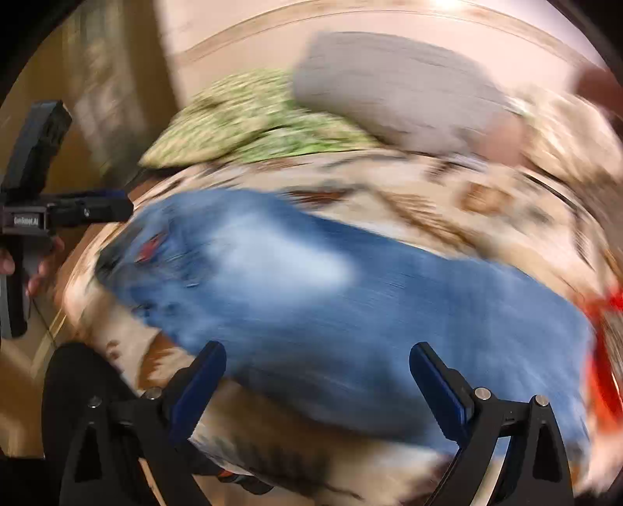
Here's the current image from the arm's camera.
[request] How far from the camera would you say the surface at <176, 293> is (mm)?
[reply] The surface at <176, 293> sits about 232 mm away.
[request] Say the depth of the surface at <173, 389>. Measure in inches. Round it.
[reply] That's 3 in.
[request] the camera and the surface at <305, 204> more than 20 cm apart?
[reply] Yes.
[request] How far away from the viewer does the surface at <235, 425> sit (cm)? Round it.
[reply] Around 16 cm.
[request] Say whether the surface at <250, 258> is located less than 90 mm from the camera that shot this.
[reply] No.
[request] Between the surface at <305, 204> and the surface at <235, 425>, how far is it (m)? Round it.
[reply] roughly 0.30 m
